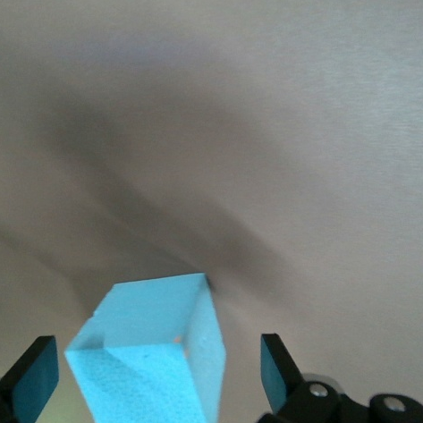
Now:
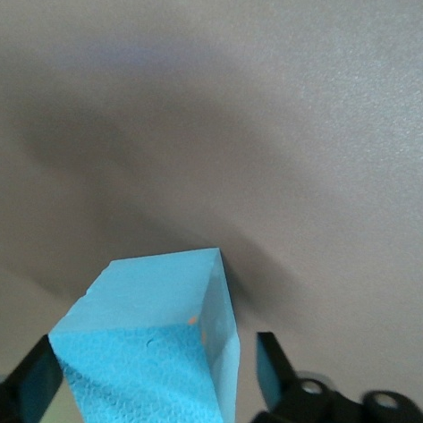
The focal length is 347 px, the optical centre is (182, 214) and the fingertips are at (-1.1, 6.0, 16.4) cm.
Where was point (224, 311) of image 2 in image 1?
[208, 327]
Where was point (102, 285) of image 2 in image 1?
[107, 307]
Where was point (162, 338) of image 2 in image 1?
[155, 354]
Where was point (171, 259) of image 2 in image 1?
[163, 283]
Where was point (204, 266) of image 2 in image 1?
[190, 291]
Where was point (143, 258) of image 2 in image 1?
[141, 281]
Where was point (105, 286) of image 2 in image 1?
[109, 308]
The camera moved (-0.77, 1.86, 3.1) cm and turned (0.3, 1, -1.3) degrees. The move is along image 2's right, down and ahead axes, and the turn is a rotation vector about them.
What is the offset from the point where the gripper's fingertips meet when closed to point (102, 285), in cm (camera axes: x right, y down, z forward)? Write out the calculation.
Same point in image 1: (107, 307)
Lens distortion: small
Without the rotation = (107, 307) rotated by (-0.3, -1, 1.3) degrees = (98, 308)
Shift in y = 308 − 285 = 23 px
Pixels from centre = 308 − 214 = 94 px
Depth = (focal length × move down − pixels from centre × move ahead) ÷ shift = (347 × 1.86 − 94 × 3.1) ÷ 23 = (645.42 − 291.4) ÷ 23 = 354.02 ÷ 23 = 15.4 cm
Right of the camera = (x − centre x) × depth ÷ focal length = (102 − 182) × 15.4 ÷ 347 = -3.6 cm
Down from the camera = (y − centre y) × depth ÷ focal length = (285 − 214) × 15.4 ÷ 347 = 3.2 cm
From the fingertips = (right, down, depth) − fingertips = (-3.6, 3.2, 15.4) − (-1.1, 6.0, 16.4) = (-2.5, -2.8, -1.0) cm
Between the fingers? no
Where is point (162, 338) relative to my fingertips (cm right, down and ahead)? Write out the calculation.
Same point in image 1: (155, 354)
Lens distortion: small
Without the rotation = (155, 354) rotated by (-0.3, -1, 1.3) degrees = (146, 356)
Shift in y = 356 − 338 = 18 px
Pixels from centre = 356 − 214 = 142 px
Depth = (focal length × move down − pixels from centre × move ahead) ÷ shift = (347 × 1.86 − 142 × 3.1) ÷ 18 = (645.42 − 440.2) ÷ 18 = 205.22 ÷ 18 = 11.4 cm
Right of the camera = (x − centre x) × depth ÷ focal length = (162 − 182) × 11.4 ÷ 347 = -0.7 cm
Down from the camera = (y − centre y) × depth ÷ focal length = (338 − 214) × 11.4 ÷ 347 = 4.1 cm
From the fingertips = (right, down, depth) − fingertips = (-0.7, 4.1, 11.4) − (-1.1, 6.0, 16.4) = (0.4, -1.9, -5.0) cm
Between the fingers? no
